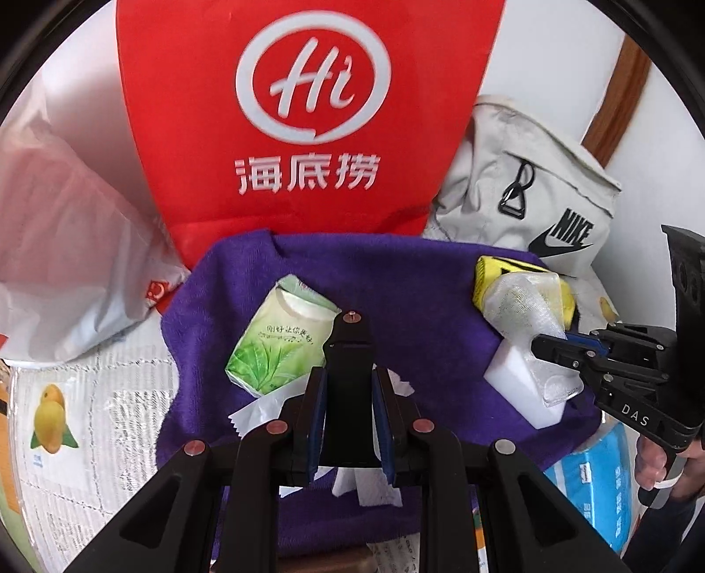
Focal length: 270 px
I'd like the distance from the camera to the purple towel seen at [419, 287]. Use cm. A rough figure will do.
around 23 cm
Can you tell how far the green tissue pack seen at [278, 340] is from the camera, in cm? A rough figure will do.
around 16 cm
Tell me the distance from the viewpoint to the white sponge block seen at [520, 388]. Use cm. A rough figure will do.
around 17 cm
